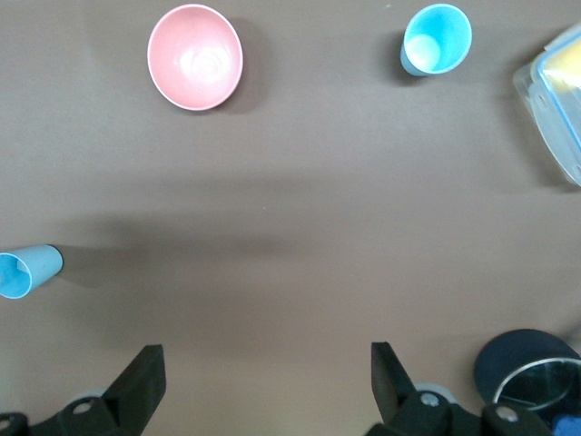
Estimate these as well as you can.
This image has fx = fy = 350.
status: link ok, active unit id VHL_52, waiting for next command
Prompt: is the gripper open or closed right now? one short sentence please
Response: the gripper is open.

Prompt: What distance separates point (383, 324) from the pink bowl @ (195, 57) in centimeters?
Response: 51.1 centimetres

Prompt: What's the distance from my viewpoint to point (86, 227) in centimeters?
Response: 60.3 centimetres

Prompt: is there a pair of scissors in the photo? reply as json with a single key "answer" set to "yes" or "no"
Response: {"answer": "no"}

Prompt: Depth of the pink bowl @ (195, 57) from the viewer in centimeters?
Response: 50.8 centimetres

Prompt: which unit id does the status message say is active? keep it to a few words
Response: VHL_52

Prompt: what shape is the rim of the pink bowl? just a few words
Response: round, like a circle

